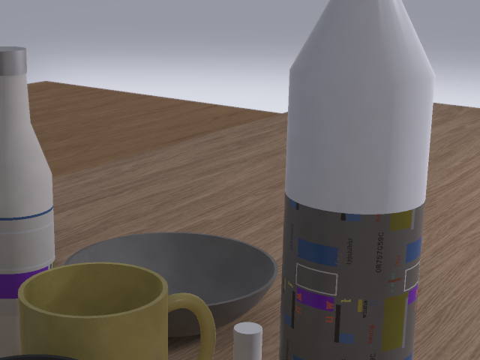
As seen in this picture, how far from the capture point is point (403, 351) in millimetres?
550

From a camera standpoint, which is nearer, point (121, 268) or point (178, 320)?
point (121, 268)

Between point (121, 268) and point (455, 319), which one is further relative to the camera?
point (455, 319)

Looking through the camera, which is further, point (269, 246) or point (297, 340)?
point (269, 246)

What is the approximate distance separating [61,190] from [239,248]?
39.3cm

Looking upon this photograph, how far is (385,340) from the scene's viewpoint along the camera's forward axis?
537 mm

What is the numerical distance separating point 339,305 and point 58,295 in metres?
0.182

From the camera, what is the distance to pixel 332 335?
0.534 metres

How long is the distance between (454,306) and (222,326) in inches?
8.61

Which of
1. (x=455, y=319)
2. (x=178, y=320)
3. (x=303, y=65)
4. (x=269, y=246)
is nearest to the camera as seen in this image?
(x=303, y=65)

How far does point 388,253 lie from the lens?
1.711ft

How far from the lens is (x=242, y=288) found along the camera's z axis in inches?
30.06

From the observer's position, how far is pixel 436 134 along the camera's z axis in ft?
4.930

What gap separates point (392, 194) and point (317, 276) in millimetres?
68

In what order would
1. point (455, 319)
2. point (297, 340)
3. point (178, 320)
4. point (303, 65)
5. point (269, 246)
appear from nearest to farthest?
point (303, 65) < point (297, 340) < point (178, 320) < point (455, 319) < point (269, 246)

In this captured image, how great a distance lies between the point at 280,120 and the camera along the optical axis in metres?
1.595

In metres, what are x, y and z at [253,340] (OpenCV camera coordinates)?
(0.010, 0.115, 0.625)

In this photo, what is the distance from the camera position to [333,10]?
0.512m

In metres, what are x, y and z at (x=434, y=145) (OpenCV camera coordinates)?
(0.316, -0.057, 1.421)

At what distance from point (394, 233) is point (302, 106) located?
0.304 ft

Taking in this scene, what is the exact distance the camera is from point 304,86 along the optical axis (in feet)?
1.679

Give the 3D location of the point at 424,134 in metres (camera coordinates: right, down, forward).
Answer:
(0.109, -0.027, 0.518)

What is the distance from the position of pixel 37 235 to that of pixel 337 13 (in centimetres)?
27.5
